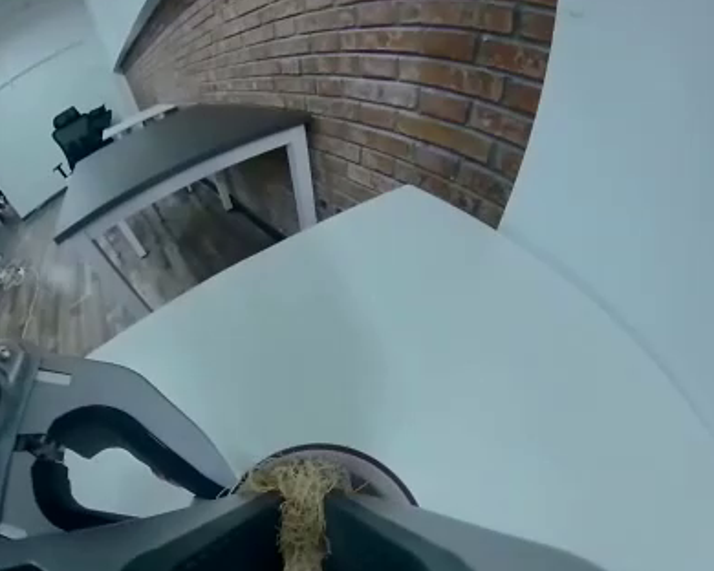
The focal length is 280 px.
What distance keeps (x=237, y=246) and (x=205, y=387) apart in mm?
1532

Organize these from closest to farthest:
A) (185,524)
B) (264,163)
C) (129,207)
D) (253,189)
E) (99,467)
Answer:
1. (185,524)
2. (99,467)
3. (129,207)
4. (264,163)
5. (253,189)

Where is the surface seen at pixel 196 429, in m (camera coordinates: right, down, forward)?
(-0.072, 0.063, 0.099)

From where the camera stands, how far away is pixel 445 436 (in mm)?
186

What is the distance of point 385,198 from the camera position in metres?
0.416

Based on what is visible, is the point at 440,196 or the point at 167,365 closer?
the point at 167,365

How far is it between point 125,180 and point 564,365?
3.344ft

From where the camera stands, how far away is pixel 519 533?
13.5 centimetres

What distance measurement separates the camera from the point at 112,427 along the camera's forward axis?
83 millimetres

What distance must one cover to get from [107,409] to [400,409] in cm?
19.3

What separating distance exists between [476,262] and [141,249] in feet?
6.632

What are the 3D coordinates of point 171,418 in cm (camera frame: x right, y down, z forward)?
(-8.3, 5.7, 9.5)

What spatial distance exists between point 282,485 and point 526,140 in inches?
23.20

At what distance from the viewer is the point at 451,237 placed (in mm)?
353

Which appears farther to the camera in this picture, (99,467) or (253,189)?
(253,189)

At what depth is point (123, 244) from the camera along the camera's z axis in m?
1.721

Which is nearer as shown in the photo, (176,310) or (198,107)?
(176,310)

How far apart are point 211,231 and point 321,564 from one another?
1.956 m

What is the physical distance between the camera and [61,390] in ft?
0.226

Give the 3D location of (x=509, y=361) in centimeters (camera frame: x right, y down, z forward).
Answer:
(14.0, 6.2, 23.3)

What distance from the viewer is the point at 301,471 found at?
9.1 cm

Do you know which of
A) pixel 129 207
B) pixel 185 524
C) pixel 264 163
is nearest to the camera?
pixel 185 524

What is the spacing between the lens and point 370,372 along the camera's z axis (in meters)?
0.222
